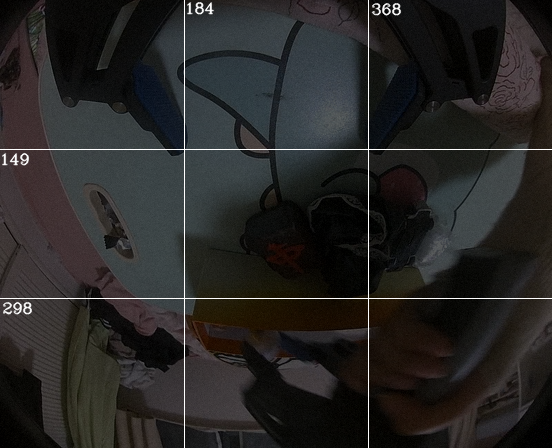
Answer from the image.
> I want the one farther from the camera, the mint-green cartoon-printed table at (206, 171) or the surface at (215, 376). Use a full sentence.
When the mint-green cartoon-printed table at (206, 171) and the surface at (215, 376) are compared by camera distance, the farther is the surface at (215, 376).
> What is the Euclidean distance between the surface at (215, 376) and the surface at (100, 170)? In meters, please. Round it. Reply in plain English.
Straight-line distance, the surface at (215, 376) to the surface at (100, 170): 1.39 meters.
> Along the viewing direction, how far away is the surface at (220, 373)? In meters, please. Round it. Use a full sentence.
The estimated depth of the surface at (220, 373) from the camera is 1.02 meters.
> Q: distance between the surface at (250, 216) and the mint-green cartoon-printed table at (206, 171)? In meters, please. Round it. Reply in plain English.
Straight-line distance, the surface at (250, 216) to the mint-green cartoon-printed table at (206, 171): 0.05 meters.
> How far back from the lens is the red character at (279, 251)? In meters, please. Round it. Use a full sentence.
The depth of the red character at (279, 251) is 0.14 meters.
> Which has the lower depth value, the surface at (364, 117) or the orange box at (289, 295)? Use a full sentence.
Comparing the surface at (364, 117) and the orange box at (289, 295), the smaller distance from the camera belongs to the surface at (364, 117).
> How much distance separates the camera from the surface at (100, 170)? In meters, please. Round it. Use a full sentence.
In camera coordinates, the surface at (100, 170) has a depth of 0.12 meters.
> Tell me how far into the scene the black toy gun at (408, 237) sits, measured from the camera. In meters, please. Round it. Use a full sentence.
The distance between the lens and the black toy gun at (408, 237) is 0.13 meters.
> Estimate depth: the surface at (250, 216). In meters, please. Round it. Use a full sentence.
The z-distance from the camera to the surface at (250, 216) is 0.15 meters.
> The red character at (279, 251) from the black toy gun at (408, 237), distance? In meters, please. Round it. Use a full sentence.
The distance from the red character at (279, 251) to the black toy gun at (408, 237) is 0.09 meters.
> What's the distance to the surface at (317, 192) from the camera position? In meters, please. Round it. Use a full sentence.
The distance from the camera to the surface at (317, 192) is 0.14 meters.
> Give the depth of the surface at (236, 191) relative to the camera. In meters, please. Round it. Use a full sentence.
From the viewpoint of this photo, the surface at (236, 191) is 0.14 meters away.
